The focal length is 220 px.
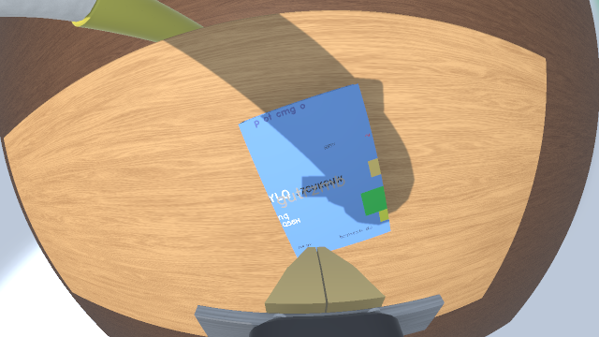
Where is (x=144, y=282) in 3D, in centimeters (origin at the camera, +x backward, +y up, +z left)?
(-34.6, -24.0, 32.8)

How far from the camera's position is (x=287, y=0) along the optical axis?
2.928ft

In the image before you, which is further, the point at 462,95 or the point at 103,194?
the point at 103,194

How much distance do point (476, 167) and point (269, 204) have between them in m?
0.311

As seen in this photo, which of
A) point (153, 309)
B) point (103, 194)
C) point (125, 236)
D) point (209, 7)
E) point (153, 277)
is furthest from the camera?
point (209, 7)

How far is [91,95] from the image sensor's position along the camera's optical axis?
0.218 meters

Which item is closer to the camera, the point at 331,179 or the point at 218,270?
the point at 331,179

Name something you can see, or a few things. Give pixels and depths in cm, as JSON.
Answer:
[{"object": "book", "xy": [320, 169], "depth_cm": 23.9}]

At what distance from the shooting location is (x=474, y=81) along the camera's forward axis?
8.64 inches

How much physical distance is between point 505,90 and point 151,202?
0.566 m

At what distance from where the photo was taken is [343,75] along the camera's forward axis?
22.4 cm

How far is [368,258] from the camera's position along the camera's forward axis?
0.312 meters

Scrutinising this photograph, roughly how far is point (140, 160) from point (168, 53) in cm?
14.9

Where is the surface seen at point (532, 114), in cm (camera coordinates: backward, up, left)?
(-22.9, 9.5, -41.2)

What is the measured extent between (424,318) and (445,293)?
452mm

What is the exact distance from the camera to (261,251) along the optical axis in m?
0.304

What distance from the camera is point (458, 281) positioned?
13.90 inches

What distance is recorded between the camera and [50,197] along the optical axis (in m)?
0.281
